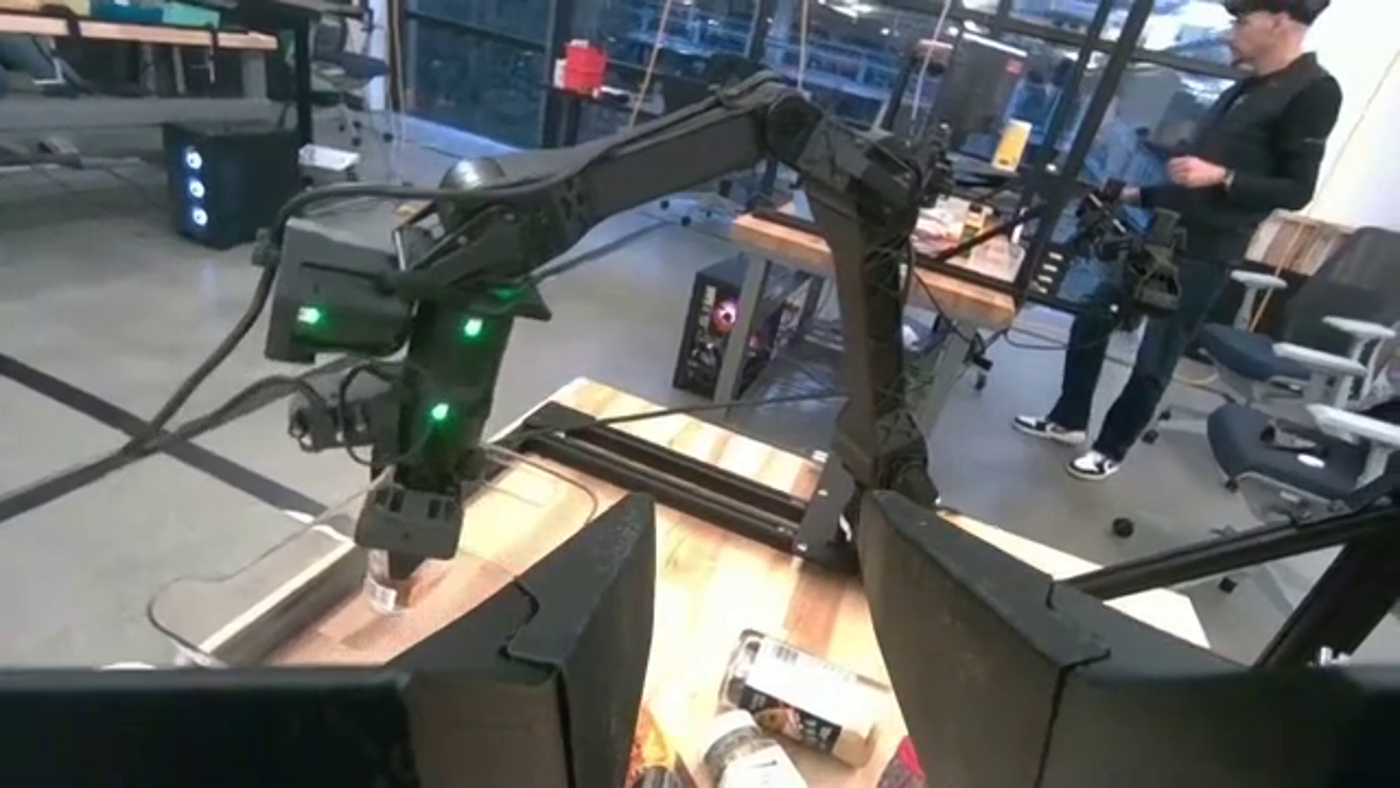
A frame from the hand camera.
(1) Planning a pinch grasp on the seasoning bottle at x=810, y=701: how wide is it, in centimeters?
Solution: 5.8
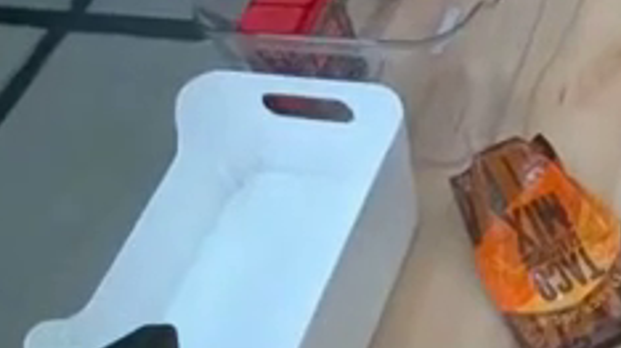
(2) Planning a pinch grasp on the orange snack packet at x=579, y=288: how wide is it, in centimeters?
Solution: 7.7
